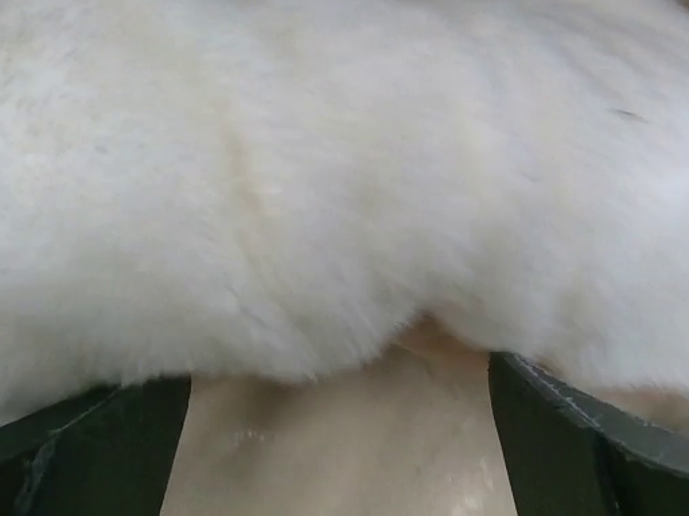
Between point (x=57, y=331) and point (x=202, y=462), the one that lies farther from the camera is point (x=202, y=462).
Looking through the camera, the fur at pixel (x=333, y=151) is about 103 mm away.
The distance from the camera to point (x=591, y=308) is 119 mm.
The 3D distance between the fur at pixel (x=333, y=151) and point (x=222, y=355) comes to 45 mm.
